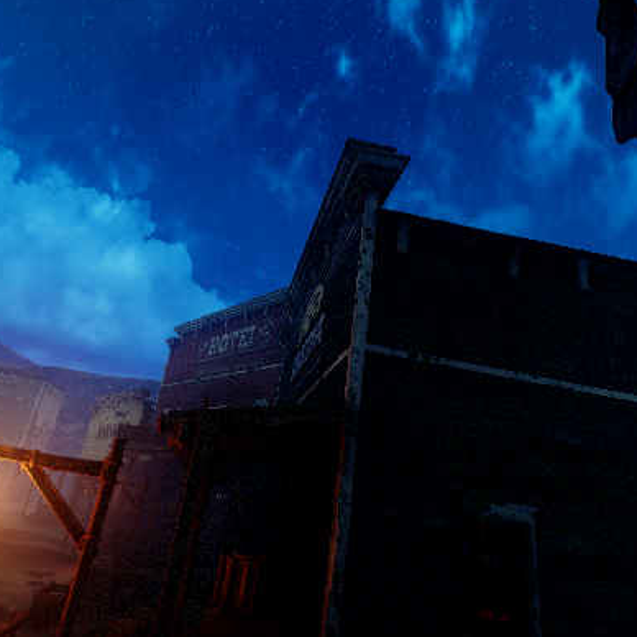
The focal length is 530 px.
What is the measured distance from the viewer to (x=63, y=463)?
6.69m

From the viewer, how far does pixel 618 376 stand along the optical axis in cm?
814

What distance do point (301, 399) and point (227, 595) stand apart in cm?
457

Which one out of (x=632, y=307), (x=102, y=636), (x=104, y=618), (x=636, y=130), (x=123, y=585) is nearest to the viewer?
(x=636, y=130)

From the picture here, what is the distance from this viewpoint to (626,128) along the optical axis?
397 centimetres

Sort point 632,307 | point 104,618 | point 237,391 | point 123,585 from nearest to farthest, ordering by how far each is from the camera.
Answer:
point 632,307, point 104,618, point 123,585, point 237,391

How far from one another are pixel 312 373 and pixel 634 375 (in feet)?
18.0

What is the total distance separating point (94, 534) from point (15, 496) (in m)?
56.1

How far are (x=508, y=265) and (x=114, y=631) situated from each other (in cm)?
825

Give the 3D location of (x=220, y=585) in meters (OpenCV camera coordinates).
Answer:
(-1.37, 3.53, 7.73)

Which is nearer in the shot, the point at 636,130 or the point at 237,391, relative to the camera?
the point at 636,130

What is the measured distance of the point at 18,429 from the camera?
51.6 meters

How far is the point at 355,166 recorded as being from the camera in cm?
821

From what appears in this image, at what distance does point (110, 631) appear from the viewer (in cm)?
873

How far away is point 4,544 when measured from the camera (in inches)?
921

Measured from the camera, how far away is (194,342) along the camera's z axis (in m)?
33.3

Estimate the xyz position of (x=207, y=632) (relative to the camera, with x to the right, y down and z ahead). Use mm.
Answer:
(-1420, 3827, 7181)

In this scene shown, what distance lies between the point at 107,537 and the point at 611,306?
85.2 ft

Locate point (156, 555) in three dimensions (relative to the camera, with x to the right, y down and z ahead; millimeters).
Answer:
(-5291, 7425, 18052)

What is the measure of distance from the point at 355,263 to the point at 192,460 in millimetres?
3817

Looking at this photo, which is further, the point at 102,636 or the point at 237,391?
the point at 237,391

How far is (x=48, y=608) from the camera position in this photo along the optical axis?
41.1 ft
